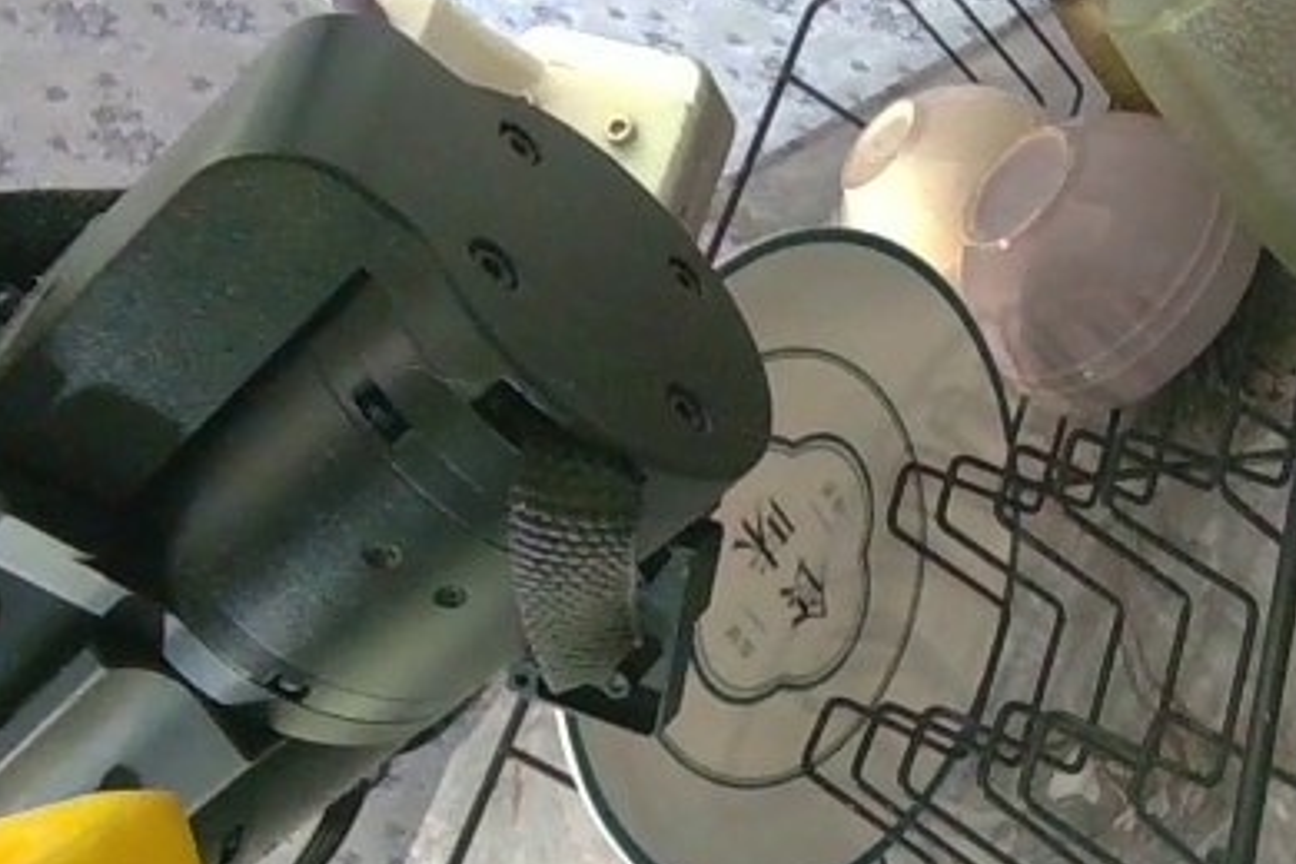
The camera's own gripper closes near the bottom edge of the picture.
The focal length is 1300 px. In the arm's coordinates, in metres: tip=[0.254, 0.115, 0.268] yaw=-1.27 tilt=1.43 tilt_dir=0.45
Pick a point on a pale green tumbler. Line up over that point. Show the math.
Pale green tumbler: at (1267, 54)
Going straight down, the gripper lands: below the image
Offset right in the image ~ 0.035 m
Offset up in the image ~ 0.272 m
Image right, in the arm's axes = (cos(yaw), sin(yaw)) = (cos(-1.27), sin(-1.27)) = (0.296, -0.955)
Image up, in the arm's axes = (-sin(yaw), cos(yaw)) = (0.955, 0.296)
Move = offset right * image right + offset up * image up = 0.035 * (0.296, -0.955) + 0.272 * (0.955, 0.296) = (0.270, 0.047) m
New position = tip + move = (0.254, 0.115) + (0.270, 0.047) = (0.524, 0.162) m
Distance to move = sqrt(0.270**2 + 0.047**2) = 0.274 m
Lined up before the move (within 0.02 m)? 0.274 >= 0.02, so no
